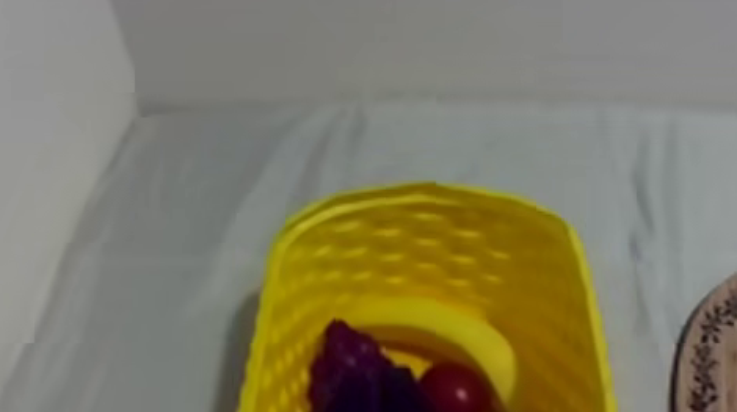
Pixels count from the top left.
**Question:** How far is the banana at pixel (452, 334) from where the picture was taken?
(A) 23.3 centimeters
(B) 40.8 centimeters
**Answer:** (B) 40.8 centimeters

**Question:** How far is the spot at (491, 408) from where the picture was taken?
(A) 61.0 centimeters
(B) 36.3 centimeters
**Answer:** (B) 36.3 centimeters

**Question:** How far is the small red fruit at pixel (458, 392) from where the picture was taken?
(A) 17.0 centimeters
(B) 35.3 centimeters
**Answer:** (B) 35.3 centimeters

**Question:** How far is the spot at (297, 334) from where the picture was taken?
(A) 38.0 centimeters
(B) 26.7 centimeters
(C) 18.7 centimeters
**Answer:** (A) 38.0 centimeters

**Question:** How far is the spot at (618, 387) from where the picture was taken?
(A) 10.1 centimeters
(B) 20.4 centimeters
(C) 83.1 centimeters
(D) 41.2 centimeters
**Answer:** (D) 41.2 centimeters

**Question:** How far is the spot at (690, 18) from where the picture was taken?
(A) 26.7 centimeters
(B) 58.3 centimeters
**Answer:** (B) 58.3 centimeters

